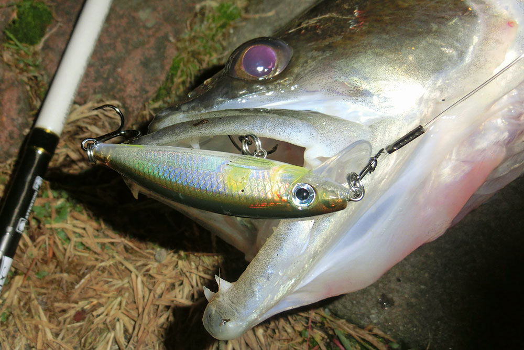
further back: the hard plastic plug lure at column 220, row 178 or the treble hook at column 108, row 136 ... the treble hook
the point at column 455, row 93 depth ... 23.8 cm
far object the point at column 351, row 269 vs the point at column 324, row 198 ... the point at column 351, row 269
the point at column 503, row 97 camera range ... 24.9 cm
